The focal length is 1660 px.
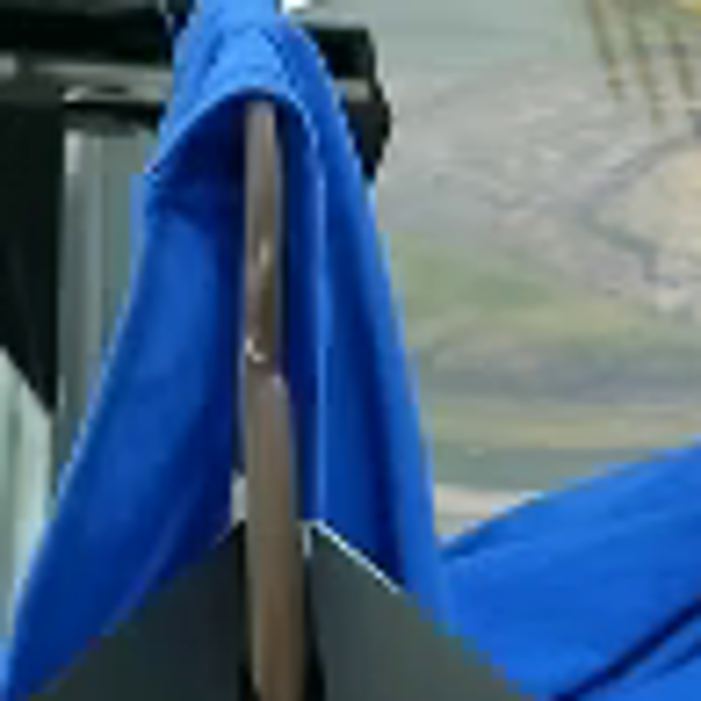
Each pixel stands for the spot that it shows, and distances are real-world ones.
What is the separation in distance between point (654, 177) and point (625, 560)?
283 mm

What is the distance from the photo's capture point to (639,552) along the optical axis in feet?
2.013

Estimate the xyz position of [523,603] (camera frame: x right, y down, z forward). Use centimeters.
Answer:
(6.3, 9.2, 60.6)

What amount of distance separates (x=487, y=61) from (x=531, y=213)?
17.9 cm

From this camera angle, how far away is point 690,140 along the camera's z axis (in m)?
0.854

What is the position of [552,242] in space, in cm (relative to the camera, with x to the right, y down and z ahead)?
(9.9, -5.3, 82.4)

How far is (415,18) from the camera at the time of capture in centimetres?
108.6

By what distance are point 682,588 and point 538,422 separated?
0.434 feet

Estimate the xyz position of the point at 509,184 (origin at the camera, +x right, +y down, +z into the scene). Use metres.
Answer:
(0.084, -0.088, 0.882)

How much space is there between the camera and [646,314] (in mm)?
752

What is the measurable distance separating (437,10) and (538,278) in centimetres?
33.6

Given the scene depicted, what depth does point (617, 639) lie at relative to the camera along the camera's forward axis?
0.592 meters

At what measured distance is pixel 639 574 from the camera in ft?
1.995

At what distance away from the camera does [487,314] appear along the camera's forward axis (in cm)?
79.4

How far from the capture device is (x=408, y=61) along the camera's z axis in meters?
1.037

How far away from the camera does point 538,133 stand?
912 millimetres

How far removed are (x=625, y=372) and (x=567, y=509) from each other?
0.101 m

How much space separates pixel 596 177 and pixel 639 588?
12.13 inches
